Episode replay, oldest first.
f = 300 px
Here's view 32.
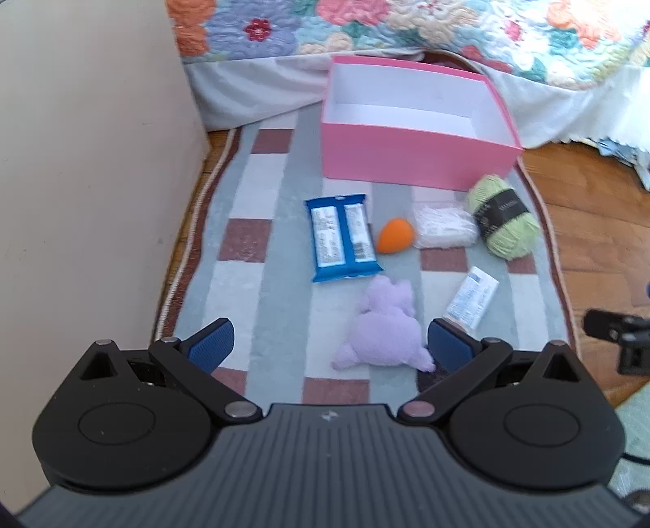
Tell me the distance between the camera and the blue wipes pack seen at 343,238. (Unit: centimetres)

approximately 37.8 centimeters

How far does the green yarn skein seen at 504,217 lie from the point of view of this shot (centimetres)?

approximately 34.6 centimeters

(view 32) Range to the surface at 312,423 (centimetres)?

approximately 5.3 centimeters

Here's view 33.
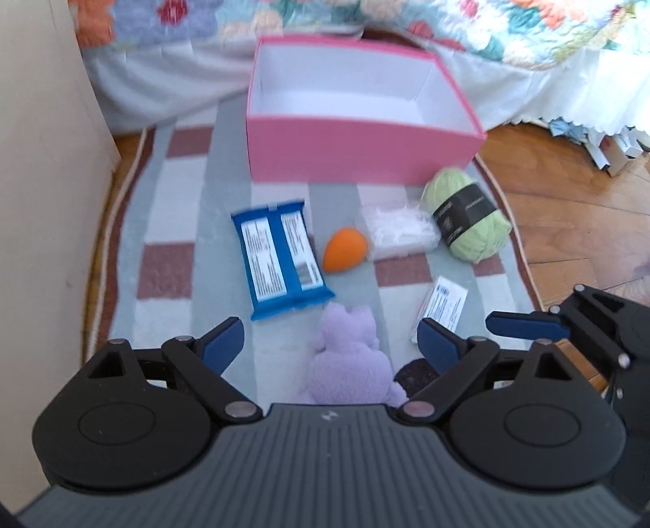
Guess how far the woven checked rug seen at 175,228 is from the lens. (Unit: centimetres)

approximately 31.9 centimeters

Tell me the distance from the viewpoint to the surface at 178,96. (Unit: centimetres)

approximately 37.3 centimeters

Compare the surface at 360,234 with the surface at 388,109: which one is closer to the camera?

the surface at 360,234

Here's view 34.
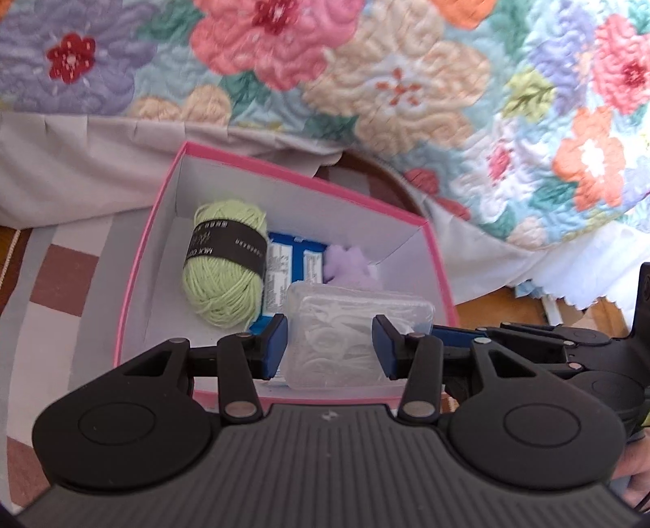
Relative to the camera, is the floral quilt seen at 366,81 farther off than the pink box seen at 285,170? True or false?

false

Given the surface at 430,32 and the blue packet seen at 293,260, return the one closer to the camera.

the surface at 430,32

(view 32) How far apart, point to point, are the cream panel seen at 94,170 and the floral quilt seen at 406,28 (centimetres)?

approximately 51.1 centimeters

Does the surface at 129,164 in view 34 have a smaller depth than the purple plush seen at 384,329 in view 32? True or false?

true

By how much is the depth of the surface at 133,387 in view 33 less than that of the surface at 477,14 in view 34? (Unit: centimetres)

10.3 centimeters

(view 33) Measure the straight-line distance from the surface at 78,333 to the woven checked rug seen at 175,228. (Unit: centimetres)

approximately 16.8 centimeters

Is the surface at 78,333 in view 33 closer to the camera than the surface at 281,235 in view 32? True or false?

true

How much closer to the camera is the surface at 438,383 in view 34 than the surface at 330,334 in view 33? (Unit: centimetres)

20.5 centimeters

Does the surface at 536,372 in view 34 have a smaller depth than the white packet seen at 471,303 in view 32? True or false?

true

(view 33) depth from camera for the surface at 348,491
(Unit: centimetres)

approximately 3.6 centimeters

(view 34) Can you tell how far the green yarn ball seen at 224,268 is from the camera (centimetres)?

approximately 23.2 centimeters

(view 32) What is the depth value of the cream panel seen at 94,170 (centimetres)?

approximately 20.4 centimeters

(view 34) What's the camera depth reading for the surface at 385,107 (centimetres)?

approximately 25.0 centimeters

